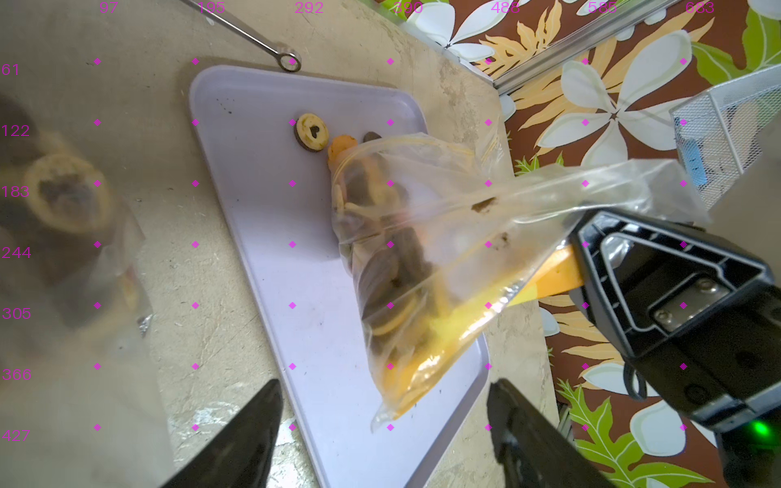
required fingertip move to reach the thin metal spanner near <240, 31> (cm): left: 11.6; up: 12.9; forward: 20.0
